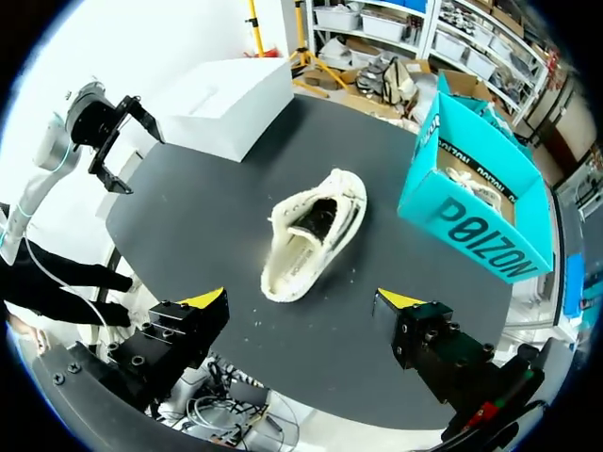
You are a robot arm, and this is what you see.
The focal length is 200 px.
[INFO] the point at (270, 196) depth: 40.3 centimetres.
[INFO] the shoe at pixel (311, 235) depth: 27.5 centimetres.
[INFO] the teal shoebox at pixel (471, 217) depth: 23.6 centimetres.
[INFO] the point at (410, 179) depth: 35.3 centimetres.
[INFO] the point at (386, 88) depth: 123.4 centimetres.
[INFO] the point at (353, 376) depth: 26.4 centimetres.
